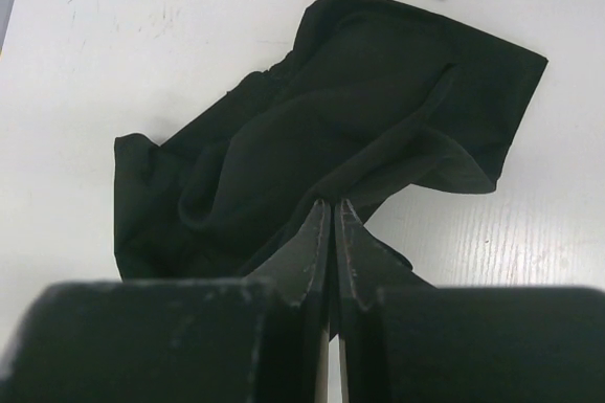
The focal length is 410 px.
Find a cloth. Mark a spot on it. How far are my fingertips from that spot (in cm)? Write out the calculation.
Where the fingertips would meet: pixel (332, 208), depth ≈ 14.9 cm
Cloth: pixel (391, 96), depth ≈ 40.0 cm
Ahead = object depth − fingertip depth = 40.0 − 14.9 = 25.1 cm
Right of the fingertips ≈ 5.6 cm
Down from the fingertips ≈ -8.0 cm
Straight-line distance = √(ahead² + right² + down²) = √(25.1² + 5.6² + (-8.0)²) = 26.9 cm
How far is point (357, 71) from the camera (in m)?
0.43
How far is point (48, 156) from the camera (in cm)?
53.0
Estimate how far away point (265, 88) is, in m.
0.46
